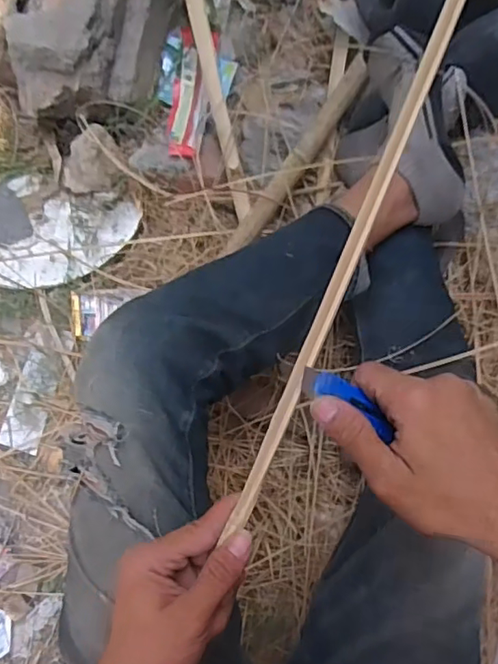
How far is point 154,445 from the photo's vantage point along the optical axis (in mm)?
476

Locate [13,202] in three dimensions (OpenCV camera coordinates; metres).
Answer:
(-0.359, -0.172, 0.922)

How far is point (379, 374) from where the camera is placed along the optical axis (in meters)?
0.34

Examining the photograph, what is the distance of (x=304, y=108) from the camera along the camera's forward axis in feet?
3.12

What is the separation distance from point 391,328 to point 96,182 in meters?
0.49

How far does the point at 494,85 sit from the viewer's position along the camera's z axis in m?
0.92

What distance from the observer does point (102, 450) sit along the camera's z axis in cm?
48.2

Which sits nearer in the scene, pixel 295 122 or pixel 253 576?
pixel 253 576

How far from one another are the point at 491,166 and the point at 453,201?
0.580 feet

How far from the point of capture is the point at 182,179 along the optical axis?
0.87m

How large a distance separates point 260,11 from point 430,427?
2.724ft

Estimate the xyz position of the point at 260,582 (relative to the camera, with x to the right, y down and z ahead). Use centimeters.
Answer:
(1.7, 35.5, 70.2)

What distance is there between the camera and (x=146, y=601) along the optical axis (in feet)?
0.99

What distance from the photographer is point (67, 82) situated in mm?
845

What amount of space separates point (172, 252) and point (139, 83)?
0.760 ft

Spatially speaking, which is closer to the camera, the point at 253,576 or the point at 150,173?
the point at 253,576

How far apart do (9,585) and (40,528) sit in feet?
0.31

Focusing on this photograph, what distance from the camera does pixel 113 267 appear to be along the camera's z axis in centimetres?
88.8

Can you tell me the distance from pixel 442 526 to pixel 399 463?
0.04m

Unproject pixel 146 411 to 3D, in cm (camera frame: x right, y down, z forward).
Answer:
(-9.1, 7.8, 48.5)
